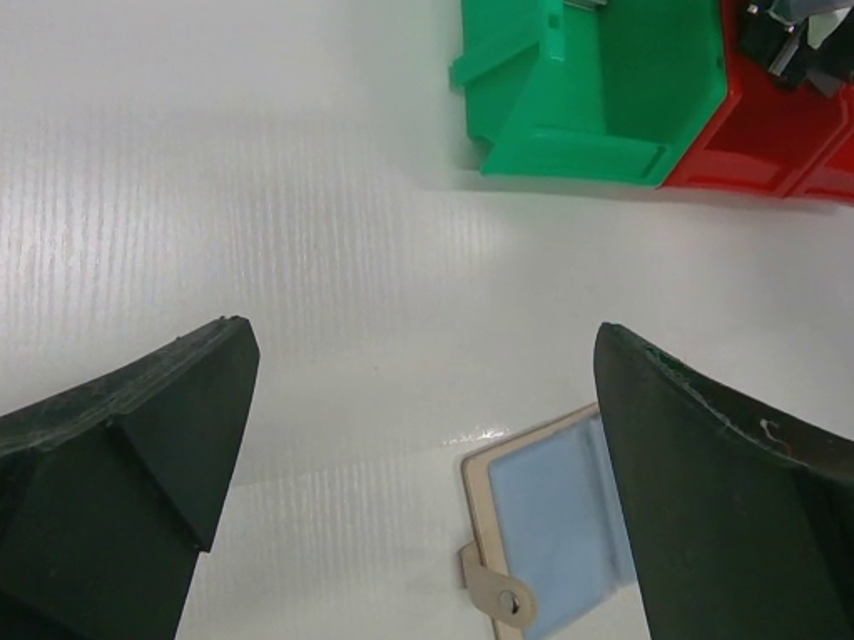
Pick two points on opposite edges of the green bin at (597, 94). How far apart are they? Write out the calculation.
Physical size ≈ 13.0 cm
Edges: (463, 22), (719, 14)
Size in the image = sqrt((719 - 463)^2 + (22 - 14)^2) = 256 px
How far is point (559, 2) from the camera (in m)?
0.278
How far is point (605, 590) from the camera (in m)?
0.358
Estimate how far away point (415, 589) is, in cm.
30.3
